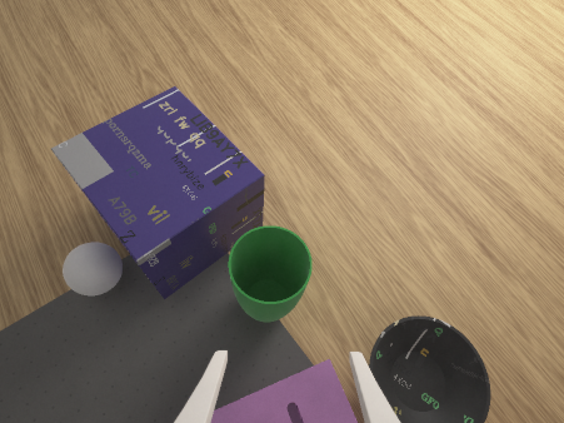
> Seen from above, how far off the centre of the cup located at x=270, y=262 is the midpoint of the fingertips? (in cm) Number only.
7.3
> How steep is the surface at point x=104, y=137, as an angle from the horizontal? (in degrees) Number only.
0
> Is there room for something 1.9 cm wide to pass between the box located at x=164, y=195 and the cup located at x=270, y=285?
yes
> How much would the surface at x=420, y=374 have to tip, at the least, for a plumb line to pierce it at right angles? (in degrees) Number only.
0
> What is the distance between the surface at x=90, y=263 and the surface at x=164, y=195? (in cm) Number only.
8.2
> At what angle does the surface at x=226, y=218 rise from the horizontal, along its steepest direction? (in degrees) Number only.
90
